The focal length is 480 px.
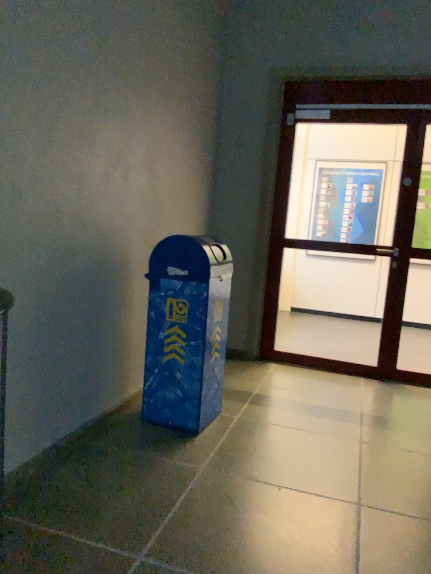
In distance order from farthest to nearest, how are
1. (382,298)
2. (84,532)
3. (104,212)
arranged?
(382,298), (104,212), (84,532)

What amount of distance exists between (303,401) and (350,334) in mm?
1119

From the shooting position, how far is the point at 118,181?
262 cm

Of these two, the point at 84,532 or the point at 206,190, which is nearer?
the point at 84,532

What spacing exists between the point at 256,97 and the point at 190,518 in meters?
3.32

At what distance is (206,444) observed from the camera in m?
2.56

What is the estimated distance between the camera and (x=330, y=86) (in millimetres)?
3881

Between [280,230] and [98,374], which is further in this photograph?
[280,230]

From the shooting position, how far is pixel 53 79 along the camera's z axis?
6.60 feet

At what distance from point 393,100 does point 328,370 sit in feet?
7.27

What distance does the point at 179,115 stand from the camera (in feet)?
10.9

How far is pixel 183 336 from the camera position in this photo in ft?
8.66

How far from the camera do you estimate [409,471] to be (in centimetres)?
242

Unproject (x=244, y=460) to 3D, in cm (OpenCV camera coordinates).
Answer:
(15, 86, 241)

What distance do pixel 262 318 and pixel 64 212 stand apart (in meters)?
2.40

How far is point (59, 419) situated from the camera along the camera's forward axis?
234 cm

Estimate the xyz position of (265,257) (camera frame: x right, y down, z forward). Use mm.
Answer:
(426, -252, 4143)

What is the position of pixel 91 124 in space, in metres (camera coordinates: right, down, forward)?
(-0.60, -0.78, 2.31)

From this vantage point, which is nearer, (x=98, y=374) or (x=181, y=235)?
(x=98, y=374)

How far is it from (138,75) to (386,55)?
2113mm

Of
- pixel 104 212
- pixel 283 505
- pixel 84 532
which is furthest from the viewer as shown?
pixel 104 212

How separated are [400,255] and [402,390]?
41.5 inches

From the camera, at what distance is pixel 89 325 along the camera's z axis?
252 centimetres
